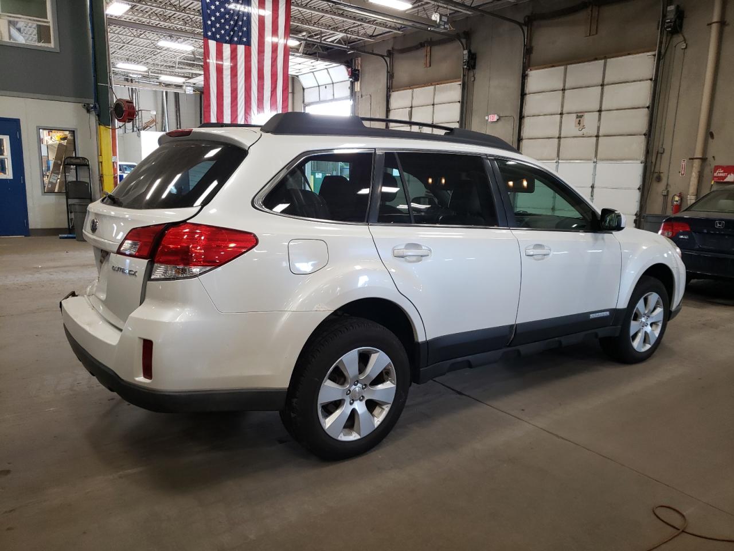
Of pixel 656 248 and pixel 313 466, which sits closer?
pixel 313 466

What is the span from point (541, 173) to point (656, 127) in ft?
33.9

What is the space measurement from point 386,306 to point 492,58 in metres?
14.5

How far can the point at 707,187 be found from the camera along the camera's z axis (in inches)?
449

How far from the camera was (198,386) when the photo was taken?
7.51 feet

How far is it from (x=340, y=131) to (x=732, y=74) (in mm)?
11433

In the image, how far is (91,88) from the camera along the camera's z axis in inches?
478

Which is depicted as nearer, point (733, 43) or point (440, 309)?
point (440, 309)

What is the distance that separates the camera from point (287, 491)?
2.46 m

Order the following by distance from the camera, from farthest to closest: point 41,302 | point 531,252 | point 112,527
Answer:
point 41,302 → point 531,252 → point 112,527

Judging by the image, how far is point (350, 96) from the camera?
20750mm

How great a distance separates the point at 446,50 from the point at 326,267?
635 inches

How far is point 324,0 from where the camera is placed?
12.4 metres

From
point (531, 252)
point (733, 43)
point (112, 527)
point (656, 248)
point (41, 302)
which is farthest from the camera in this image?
point (733, 43)

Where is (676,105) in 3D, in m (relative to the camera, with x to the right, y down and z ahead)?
(6.84, -3.74, 11.70)

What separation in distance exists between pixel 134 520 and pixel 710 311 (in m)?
6.75

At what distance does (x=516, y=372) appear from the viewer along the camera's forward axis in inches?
164

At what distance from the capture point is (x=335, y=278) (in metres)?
2.52

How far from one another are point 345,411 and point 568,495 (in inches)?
44.5

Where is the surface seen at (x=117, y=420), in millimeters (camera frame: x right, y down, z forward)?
(-1473, 857, 3127)

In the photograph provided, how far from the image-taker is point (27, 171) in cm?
1188

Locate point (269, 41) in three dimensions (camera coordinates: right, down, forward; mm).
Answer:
(-1661, -3980, 9008)

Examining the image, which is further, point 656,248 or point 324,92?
point 324,92
